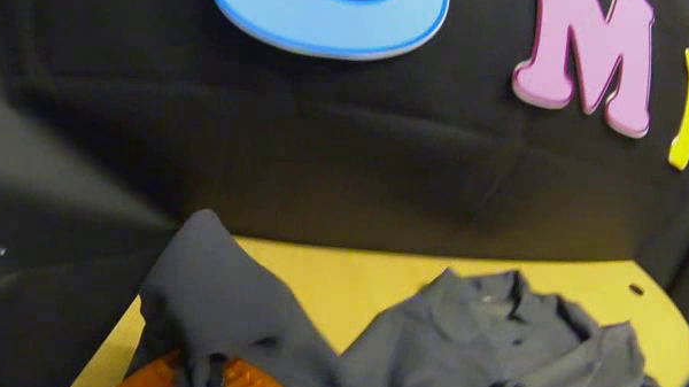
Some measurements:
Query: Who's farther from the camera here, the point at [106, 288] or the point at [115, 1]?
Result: point at [106, 288]
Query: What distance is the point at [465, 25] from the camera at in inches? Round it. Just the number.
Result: 16
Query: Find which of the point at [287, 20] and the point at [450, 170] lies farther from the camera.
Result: point at [450, 170]
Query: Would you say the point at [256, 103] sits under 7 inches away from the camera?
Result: No
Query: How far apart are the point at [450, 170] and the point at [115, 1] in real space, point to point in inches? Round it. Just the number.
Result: 20
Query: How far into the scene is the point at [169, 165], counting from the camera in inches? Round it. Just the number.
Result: 19
